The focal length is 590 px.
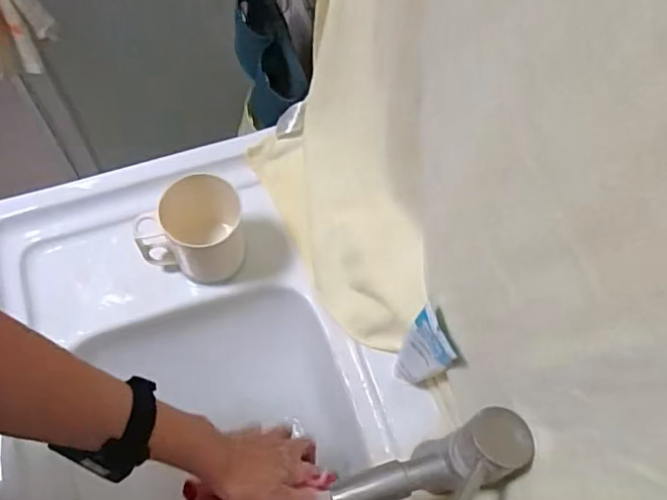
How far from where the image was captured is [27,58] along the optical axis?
0.79 metres

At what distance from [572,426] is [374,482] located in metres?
0.16

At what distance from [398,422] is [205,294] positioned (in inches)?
9.72

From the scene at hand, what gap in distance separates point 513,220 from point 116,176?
0.47m

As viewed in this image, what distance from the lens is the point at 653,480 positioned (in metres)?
0.28

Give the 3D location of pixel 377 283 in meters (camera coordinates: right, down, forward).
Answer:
(0.042, 0.035, 0.598)

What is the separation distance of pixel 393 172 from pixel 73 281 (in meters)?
0.37

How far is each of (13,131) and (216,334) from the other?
4.773 ft

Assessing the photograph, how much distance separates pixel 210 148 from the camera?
0.68 m

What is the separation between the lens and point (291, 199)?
680 mm

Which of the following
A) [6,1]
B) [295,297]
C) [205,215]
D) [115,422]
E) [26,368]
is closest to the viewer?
[26,368]

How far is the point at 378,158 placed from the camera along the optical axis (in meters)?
0.60

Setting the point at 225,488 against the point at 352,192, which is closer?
the point at 225,488

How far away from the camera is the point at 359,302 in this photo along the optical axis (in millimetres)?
631

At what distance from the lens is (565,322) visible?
0.31 m

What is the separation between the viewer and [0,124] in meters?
1.71

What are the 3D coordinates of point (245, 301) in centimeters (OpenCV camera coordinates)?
(-10.0, 5.9, 64.8)

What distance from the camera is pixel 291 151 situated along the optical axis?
0.68 metres

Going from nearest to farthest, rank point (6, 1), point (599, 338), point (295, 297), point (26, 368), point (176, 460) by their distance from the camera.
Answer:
point (599, 338), point (26, 368), point (176, 460), point (295, 297), point (6, 1)

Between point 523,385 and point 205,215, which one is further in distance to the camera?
point 205,215

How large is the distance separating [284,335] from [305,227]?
0.12 m

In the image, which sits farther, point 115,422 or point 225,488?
point 225,488

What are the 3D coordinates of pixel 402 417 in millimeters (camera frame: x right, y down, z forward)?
(67, 167, 581)
